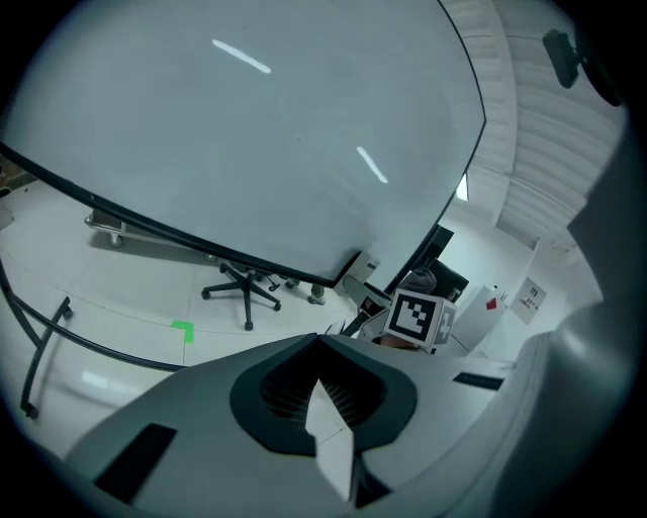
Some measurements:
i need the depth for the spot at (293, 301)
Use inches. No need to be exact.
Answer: 63
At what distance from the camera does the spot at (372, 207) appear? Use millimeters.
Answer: 282
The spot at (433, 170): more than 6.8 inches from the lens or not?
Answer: yes
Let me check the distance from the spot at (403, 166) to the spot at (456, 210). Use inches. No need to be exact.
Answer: 141
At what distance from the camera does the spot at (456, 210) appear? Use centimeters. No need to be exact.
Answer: 253
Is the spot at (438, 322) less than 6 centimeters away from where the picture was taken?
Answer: no
